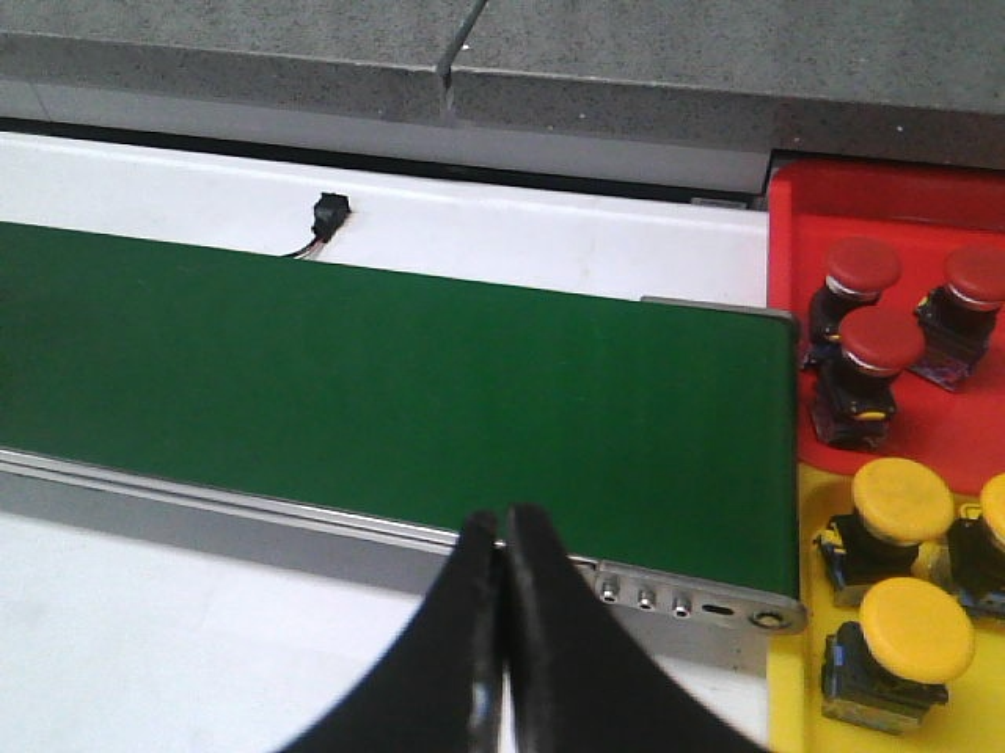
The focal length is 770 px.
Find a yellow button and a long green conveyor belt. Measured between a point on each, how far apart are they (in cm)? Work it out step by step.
Yellow button: at (916, 628), depth ≈ 27.6 cm
Long green conveyor belt: at (416, 399), depth ≈ 37.0 cm
Gap in the image plane ≈ 20.2 cm
Depth gap = 37.0 − 27.6 = 9.4 cm
Straight-line distance = √(gap in the image plane² + depth gap²) = √(20.2² + 9.4²) = 22.3 cm
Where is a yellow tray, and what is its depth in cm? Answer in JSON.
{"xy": [968, 725], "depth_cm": 32.3}
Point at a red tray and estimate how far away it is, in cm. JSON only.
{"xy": [927, 210], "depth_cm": 51.7}
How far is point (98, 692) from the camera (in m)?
0.357
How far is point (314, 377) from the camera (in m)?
0.382
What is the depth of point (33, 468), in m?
0.367
